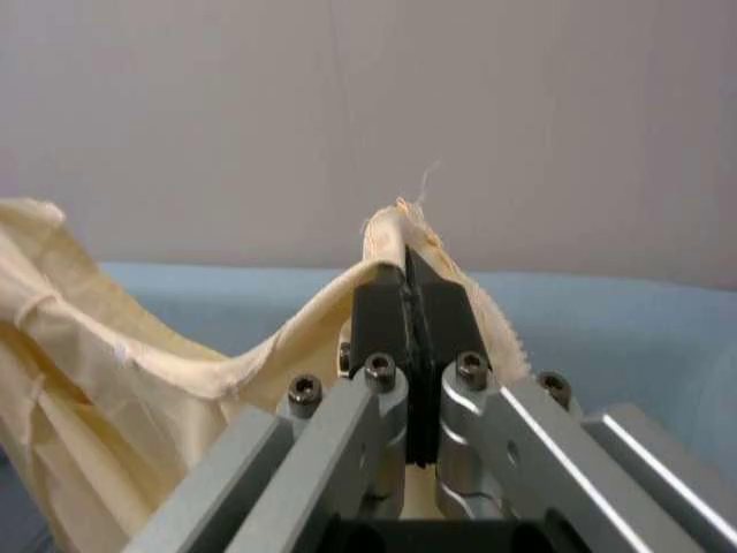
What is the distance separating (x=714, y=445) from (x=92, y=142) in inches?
61.86

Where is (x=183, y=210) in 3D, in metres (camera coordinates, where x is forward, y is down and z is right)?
(1.112, -0.147, -0.538)

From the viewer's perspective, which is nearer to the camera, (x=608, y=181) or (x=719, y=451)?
(x=719, y=451)

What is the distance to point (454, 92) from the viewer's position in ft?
2.231

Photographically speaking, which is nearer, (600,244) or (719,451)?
(719,451)

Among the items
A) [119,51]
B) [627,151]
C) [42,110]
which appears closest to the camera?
[627,151]

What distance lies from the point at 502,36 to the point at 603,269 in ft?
1.162

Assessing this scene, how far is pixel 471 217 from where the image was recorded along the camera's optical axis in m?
0.745

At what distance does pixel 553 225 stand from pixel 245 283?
0.704 m

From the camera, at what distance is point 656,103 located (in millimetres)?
557

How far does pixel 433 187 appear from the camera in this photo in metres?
0.759

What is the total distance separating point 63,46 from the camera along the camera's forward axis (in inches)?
42.72

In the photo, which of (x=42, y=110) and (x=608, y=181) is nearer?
(x=608, y=181)

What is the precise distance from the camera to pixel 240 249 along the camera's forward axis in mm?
1068

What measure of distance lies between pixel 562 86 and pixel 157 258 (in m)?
1.217

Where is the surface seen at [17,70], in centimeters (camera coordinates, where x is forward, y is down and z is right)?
(121.4, -49.8, -112.7)

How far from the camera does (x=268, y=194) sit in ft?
3.134

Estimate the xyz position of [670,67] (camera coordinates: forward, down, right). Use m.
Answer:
(0.536, -0.225, 0.442)

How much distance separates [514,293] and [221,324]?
0.719 meters

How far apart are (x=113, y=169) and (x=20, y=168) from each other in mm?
571

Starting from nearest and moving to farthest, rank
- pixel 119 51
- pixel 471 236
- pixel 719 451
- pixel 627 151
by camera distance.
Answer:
pixel 719 451 < pixel 627 151 < pixel 471 236 < pixel 119 51

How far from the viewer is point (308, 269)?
980mm

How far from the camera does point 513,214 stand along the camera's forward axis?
70.7 centimetres
